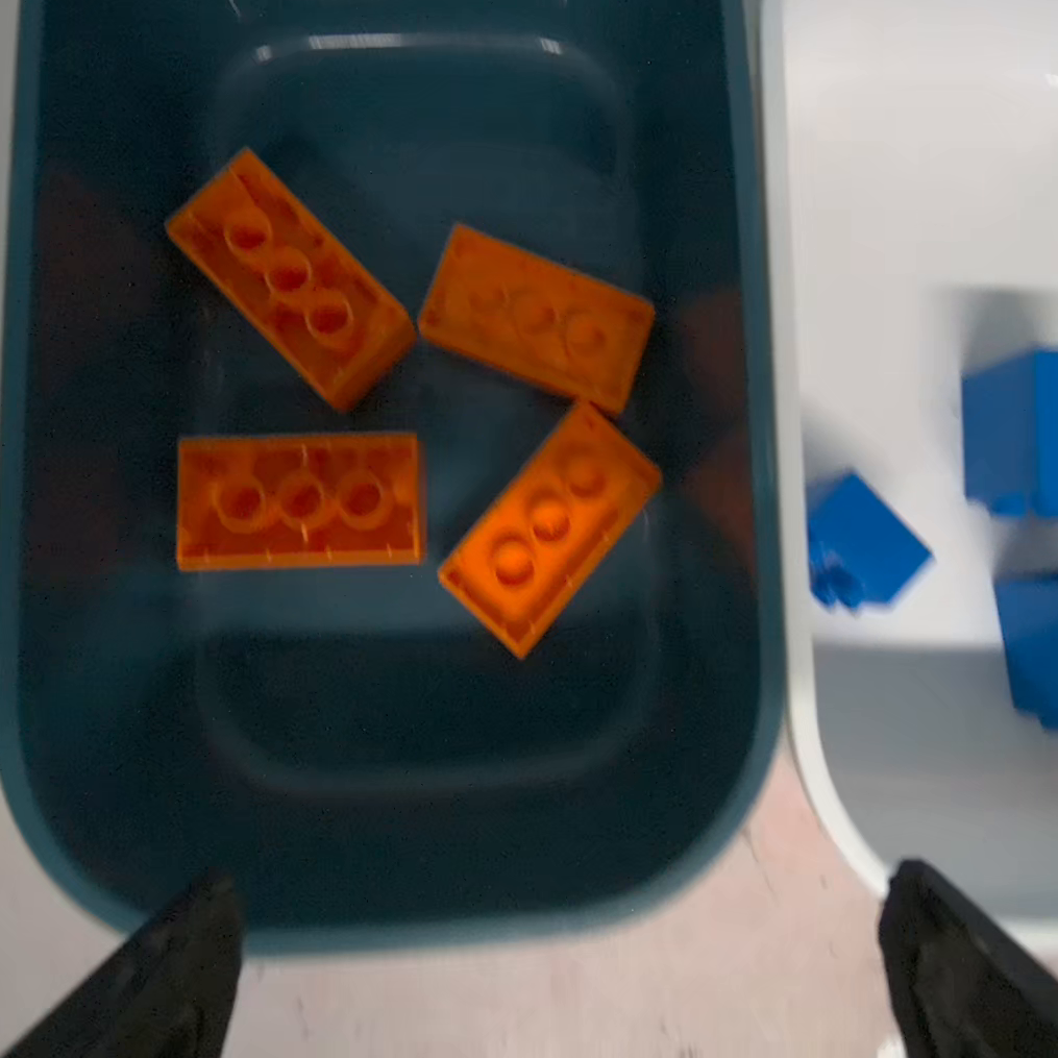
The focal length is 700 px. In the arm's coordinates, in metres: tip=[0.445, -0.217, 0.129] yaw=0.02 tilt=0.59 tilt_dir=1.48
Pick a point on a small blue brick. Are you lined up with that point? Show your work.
Small blue brick: at (1053, 409)
Spot straight below the gripper: (523, 716)
Error right in the picture ≈ 0.146 m
Error up in the picture ≈ 0.081 m
Picture right, in the arm's axes = (cos(yaw), sin(yaw)) = (cos(0.02), sin(0.02)) = (1.000, 0.020)
Picture up, in the arm's axes = (-sin(yaw), cos(yaw)) = (-0.020, 1.000)
Move = error right × picture right + error up × picture up = 0.146 × (1.000, 0.020) + 0.081 × (-0.020, 1.000) = (0.144, 0.084) m
Goal = tip + move = (0.445, -0.217) + (0.144, 0.084) = (0.589, -0.133) m
Distance to move = √(0.144² + 0.084²) = 0.167 m
Lined up (within 0.02 m)? 0.167 ≥ 0.02, so no
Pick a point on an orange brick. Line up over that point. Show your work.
Orange brick: at (246, 230)
Spot straight below the gripper: (523, 716)
Error right in the picture ≈ -0.078 m
Error up in the picture ≈ 0.129 m
Picture right, in the arm's axes = (cos(yaw), sin(yaw)) = (cos(0.02), sin(0.02)) = (1.000, 0.020)
Picture up, in the arm's axes = (-sin(yaw), cos(yaw)) = (-0.020, 1.000)
Move = error right × picture right + error up × picture up = -0.078 × (1.000, 0.020) + 0.129 × (-0.020, 1.000) = (-0.081, 0.127) m
Goal = tip + move = (0.445, -0.217) + (-0.081, 0.127) = (0.364, -0.090) m
Distance to move = √((-0.081)² + 0.127²) = 0.151 m
Lined up before the move (within 0.02 m)? 0.151 ≥ 0.02, so no
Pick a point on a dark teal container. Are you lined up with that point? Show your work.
Dark teal container: at (427, 0)
Spot straight below the gripper: (523, 716)
Error right in the picture ≈ -0.030 m
Error up in the picture ≈ 0.200 m
Picture right, in the arm's axes = (cos(yaw), sin(yaw)) = (cos(0.02), sin(0.02)) = (1.000, 0.020)
Picture up, in the arm's axes = (-sin(yaw), cos(yaw)) = (-0.020, 1.000)
Move = error right × picture right + error up × picture up = -0.030 × (1.000, 0.020) + 0.200 × (-0.020, 1.000) = (-0.034, 0.199) m
Goal = tip + move = (0.445, -0.217) + (-0.034, 0.199) = (0.411, -0.018) m
Distance to move = √((-0.034)² + 0.199²) = 0.202 m
Lined up (within 0.02 m)? 0.202 ≥ 0.02, so no
